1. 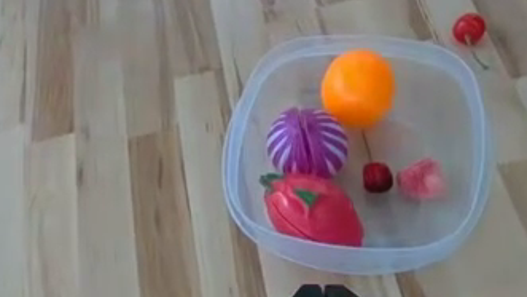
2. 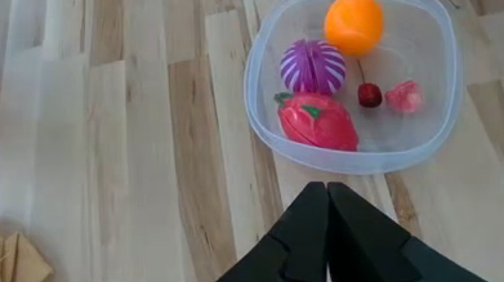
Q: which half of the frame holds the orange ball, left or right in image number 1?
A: right
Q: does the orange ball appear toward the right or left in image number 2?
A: right
